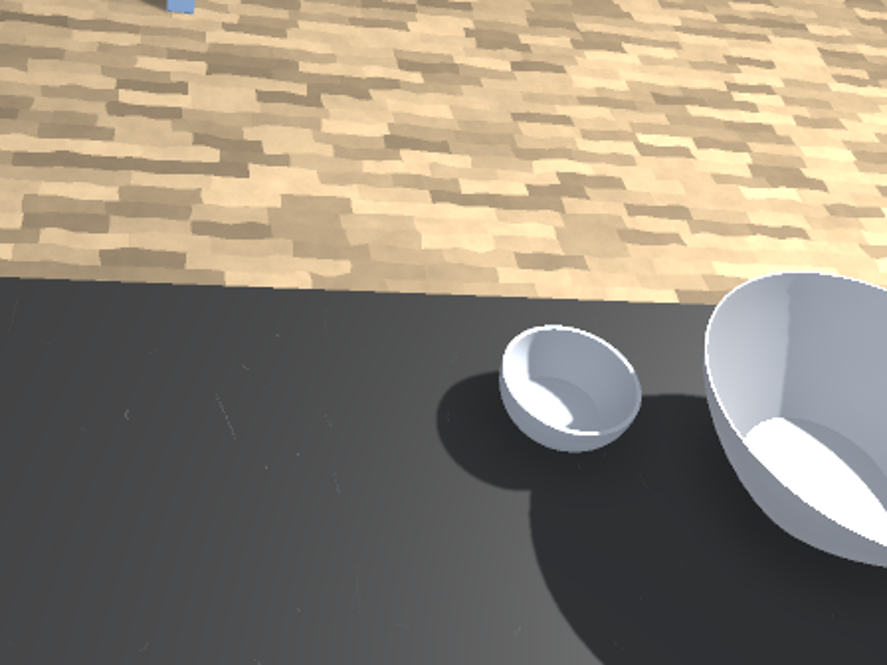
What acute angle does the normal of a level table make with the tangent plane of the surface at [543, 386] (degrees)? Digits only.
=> 88
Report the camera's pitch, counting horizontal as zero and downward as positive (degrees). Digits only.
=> 45
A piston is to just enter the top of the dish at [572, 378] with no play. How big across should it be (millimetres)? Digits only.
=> 95
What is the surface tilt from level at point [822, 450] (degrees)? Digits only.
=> 0
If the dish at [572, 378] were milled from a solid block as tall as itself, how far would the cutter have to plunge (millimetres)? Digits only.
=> 37
